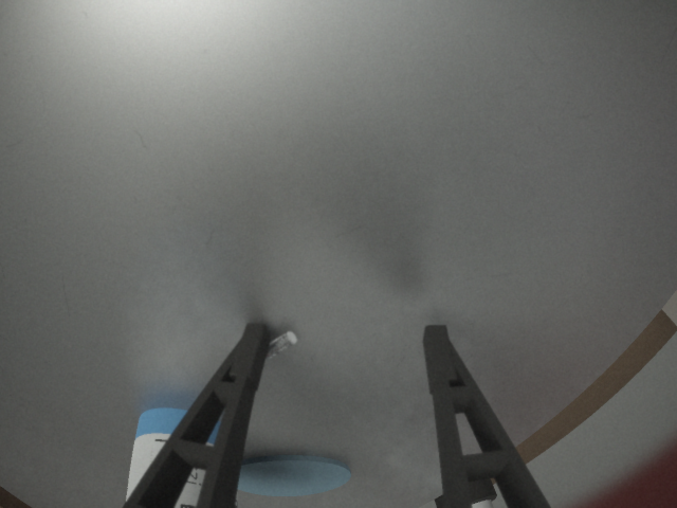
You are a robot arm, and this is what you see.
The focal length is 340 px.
Can you confirm the jaws are lined up with the spot at x=488, y=184 to within 3 cm? -> no
From the wrist camera view, how far is the coaster at x=292, y=475 from the fingertips in cm? Round it. -> I'd put it at 16 cm.
To get my fingers lined up with the spot at x=514, y=135, which way and how far do I move sideways in cm? Round it. -> Probably 5 cm right.
Relative to my gripper, is the spot at x=522, y=66 on the left or the right? -> Right, judging by the image.
